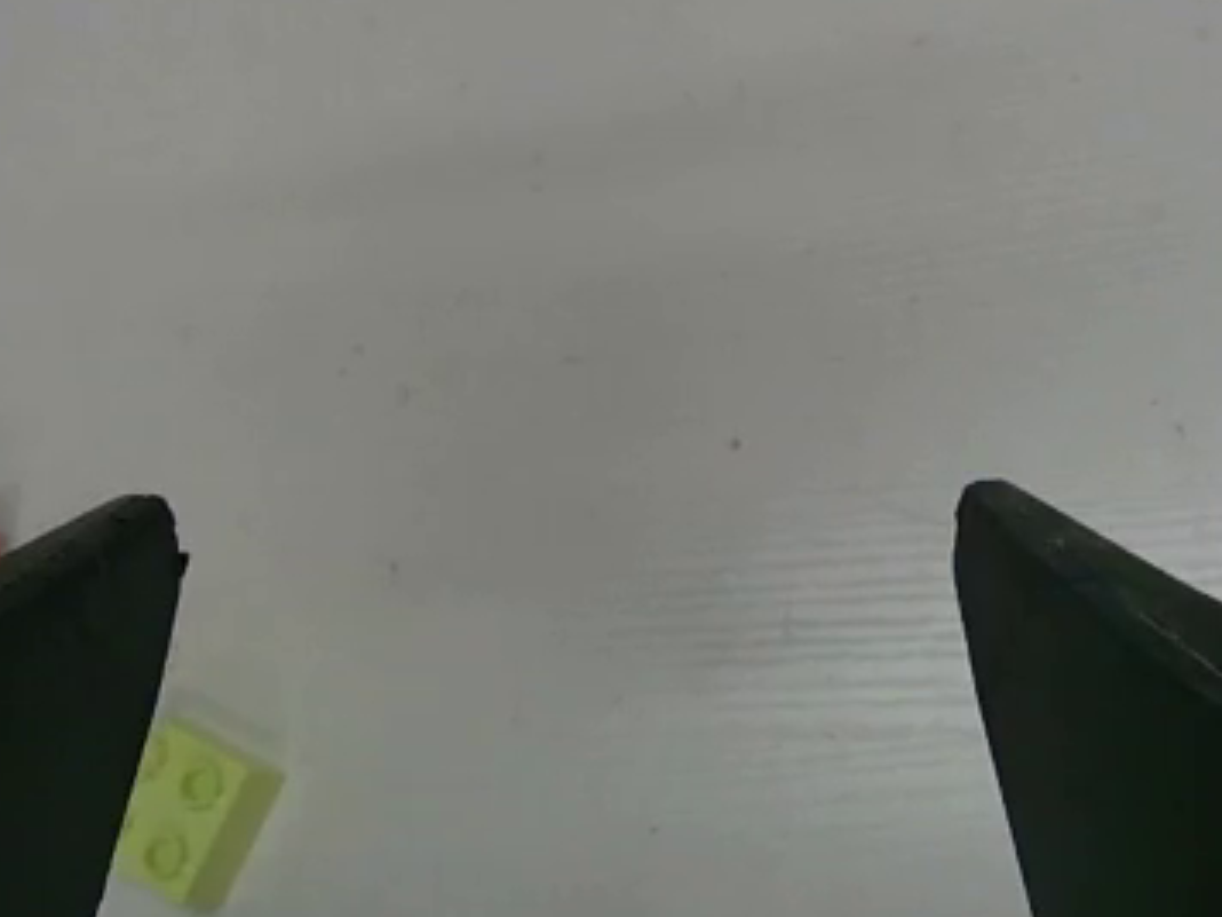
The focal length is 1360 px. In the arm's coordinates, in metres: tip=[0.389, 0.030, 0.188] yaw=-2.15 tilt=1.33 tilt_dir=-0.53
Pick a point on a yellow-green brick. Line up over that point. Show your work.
Yellow-green brick: pixel (204, 798)
Going straight down, the gripper lands at: (755, 755)
Error right in the image ≈ -0.119 m
Error up in the image ≈ -0.006 m
Image right, in the arm's axes = (cos(yaw), sin(yaw)) = (cos(-2.15), sin(-2.15)) = (-0.547, -0.837)
Image up, in the arm's axes = (-sin(yaw), cos(yaw)) = (0.837, -0.547)
Move = error right × image right + error up × image up = -0.119 × (-0.547, -0.837) + (-0.006) × (0.837, -0.547) = (0.060, 0.103) m
New position = tip + move = (0.389, 0.030) + (0.060, 0.103) = (0.449, 0.133) m
Length of the move = √(0.060² + 0.103²) = 0.119 m
Lined up before the move (within 0.02 m)? 0.119 ≥ 0.02, so no
